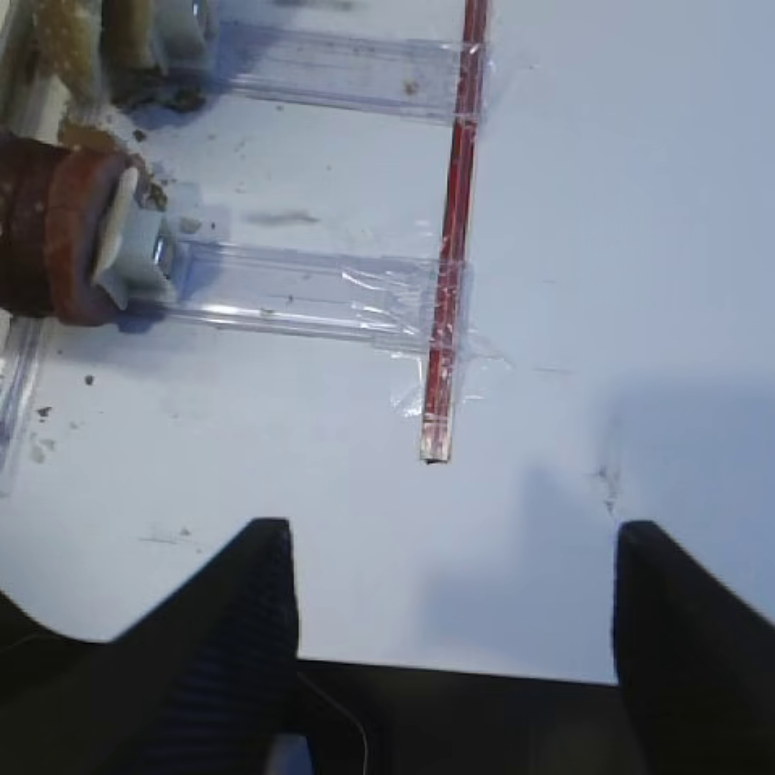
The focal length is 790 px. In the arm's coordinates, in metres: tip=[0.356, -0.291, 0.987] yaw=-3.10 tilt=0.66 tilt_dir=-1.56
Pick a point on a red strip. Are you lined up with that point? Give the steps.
Red strip: pixel (439, 399)
Going straight down, the gripper lands at: (438, 585)
Gap right in the image ≈ 0.000 m
Gap up in the image ≈ 0.072 m
Image right, in the arm's axes = (cos(yaw), sin(yaw)) = (cos(-3.10), sin(-3.10)) = (-0.999, -0.042)
Image up, in the arm's axes = (-sin(yaw), cos(yaw)) = (0.042, -0.999)
Move = gap right × image right + gap up × image up = 0.000 × (-0.999, -0.042) + 0.072 × (0.042, -0.999) = (0.003, -0.072) m
New position = tip + move = (0.356, -0.291) + (0.003, -0.072) = (0.359, -0.363) m
Length of the move = √(0.003² + (-0.072)²) = 0.072 m
Lined up (within 0.02 m)? 0.072 ≥ 0.02, so no
